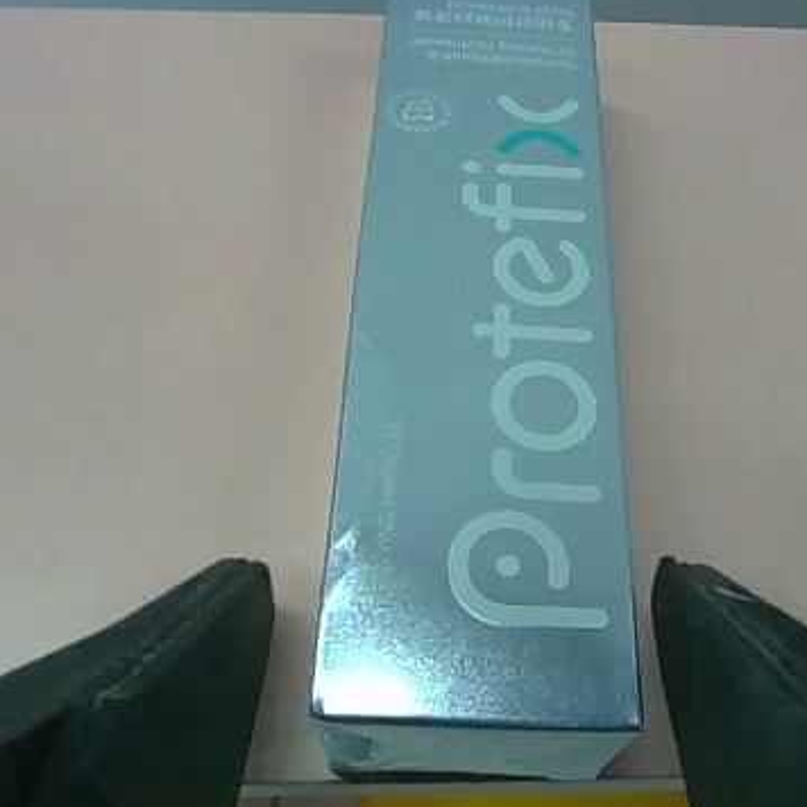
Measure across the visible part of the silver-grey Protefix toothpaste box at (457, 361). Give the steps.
True size ≈ 4.1 cm
Edges: (345, 359), (617, 365)
Size in the image = sqrt((617 - 345)^2 + (365 - 359)^2) = 272 px
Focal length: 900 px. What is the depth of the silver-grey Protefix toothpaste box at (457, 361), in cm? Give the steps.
Distance = focal length * true size / size in the image = 900 * 4.1 / 272 = 13.6 cm
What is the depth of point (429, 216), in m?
0.149
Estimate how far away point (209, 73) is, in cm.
22.7
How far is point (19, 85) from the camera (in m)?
0.222
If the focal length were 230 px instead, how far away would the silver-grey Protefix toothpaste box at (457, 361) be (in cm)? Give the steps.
Distance = focal length * true size / size in the image = 230 * 4.1 / 272 = 3.5 cm
